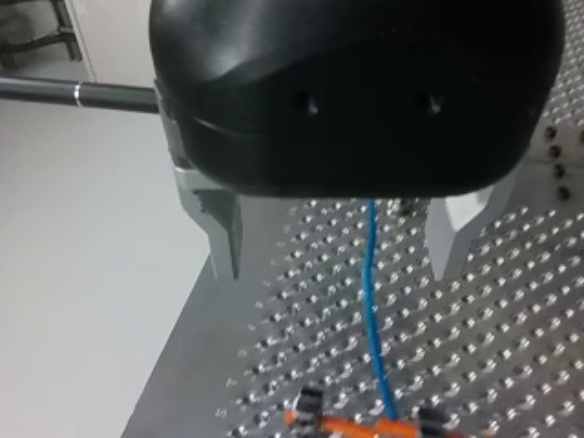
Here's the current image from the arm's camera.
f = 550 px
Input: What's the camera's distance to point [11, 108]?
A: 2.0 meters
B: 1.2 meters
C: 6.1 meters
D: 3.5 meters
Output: A: 2.0 meters
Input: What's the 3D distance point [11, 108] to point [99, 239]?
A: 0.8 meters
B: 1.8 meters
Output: A: 0.8 meters
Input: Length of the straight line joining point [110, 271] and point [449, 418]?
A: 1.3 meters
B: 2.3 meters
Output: A: 1.3 meters
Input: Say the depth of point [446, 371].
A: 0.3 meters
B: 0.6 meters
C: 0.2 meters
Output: A: 0.3 meters
